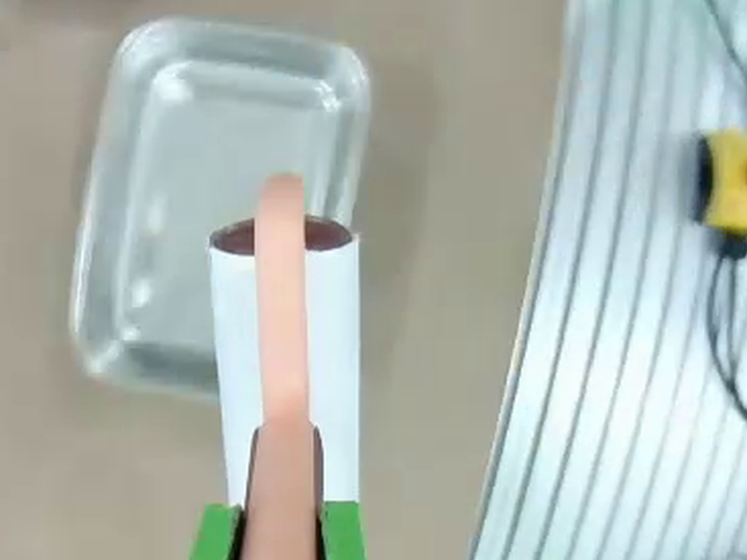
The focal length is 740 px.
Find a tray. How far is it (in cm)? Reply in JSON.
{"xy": [214, 106], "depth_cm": 37.5}
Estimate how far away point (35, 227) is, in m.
0.412
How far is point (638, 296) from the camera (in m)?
0.557
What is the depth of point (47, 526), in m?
0.442
